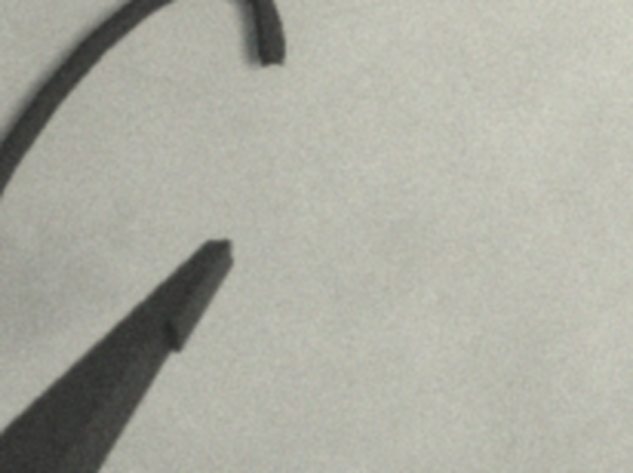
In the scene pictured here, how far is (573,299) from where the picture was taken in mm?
301

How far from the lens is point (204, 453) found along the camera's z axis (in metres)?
0.28

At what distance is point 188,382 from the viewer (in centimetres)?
27.0

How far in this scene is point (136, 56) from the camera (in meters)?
0.21
